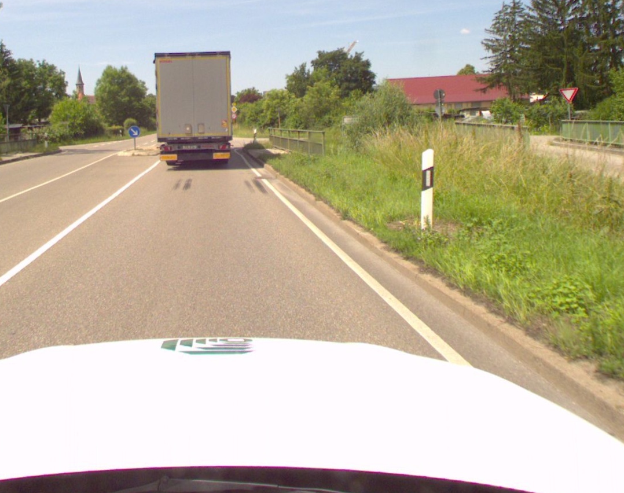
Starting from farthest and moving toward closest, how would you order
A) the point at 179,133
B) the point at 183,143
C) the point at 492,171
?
the point at 183,143, the point at 179,133, the point at 492,171

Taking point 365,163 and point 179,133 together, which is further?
point 179,133

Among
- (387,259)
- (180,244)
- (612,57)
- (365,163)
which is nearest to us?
(387,259)

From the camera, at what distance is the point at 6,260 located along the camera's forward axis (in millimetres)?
6174

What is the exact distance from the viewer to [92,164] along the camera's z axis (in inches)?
827

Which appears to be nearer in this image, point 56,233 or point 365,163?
point 56,233

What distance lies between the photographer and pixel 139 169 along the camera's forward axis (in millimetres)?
18224

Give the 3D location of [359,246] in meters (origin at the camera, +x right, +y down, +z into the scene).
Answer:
(0.51, -0.03, 7.44)

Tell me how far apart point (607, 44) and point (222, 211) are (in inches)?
3294

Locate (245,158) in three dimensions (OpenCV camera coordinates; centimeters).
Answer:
(-283, -349, 2286)

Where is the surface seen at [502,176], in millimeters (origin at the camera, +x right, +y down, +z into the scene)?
(2720, -1099, 9093)

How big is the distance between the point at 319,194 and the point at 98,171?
1037 centimetres

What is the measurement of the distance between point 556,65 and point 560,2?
853cm

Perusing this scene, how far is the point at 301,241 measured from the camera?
7595mm

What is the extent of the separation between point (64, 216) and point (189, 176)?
7.24 meters

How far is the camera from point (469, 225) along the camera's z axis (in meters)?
8.03

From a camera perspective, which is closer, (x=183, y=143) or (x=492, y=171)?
(x=492, y=171)

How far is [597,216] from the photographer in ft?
25.9

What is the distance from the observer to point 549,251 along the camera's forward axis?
231 inches

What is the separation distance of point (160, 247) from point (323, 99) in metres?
50.3

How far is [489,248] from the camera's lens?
18.8ft

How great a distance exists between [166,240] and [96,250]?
100 centimetres

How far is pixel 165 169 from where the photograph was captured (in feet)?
60.9
